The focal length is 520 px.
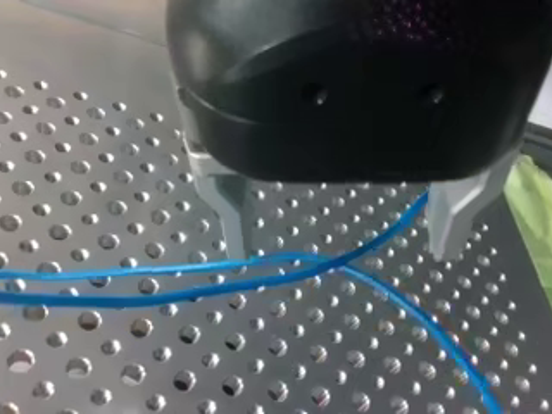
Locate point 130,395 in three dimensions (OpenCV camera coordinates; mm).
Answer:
(-55, 72, 202)

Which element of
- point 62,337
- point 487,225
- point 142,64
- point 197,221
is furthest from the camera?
point 487,225

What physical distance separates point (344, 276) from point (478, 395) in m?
0.09

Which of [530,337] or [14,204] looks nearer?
[14,204]

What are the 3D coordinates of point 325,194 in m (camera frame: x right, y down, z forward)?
(0.029, -0.008, 0.312)

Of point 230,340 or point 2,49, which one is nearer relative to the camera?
point 230,340

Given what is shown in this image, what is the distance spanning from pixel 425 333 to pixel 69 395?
173 millimetres

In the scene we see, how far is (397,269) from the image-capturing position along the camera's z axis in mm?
293

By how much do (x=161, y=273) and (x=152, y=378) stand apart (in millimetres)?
49

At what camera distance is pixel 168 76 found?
32.6cm

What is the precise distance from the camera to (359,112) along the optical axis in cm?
8.1

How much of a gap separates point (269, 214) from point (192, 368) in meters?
0.10

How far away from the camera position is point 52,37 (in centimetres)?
31.1

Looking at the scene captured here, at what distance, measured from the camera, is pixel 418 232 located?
0.32 metres

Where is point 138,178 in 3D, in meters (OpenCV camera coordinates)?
(-0.069, -0.014, 0.269)

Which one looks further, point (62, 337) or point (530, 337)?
point (530, 337)

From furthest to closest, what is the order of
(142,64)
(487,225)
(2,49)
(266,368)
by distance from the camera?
(487,225), (142,64), (2,49), (266,368)

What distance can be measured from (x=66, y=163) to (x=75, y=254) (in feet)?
0.17

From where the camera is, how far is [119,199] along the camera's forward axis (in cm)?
25.7

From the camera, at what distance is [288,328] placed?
24.4 cm

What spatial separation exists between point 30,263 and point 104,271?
29 mm

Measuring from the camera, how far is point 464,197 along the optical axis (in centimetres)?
14.2

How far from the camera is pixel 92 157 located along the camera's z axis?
0.27m
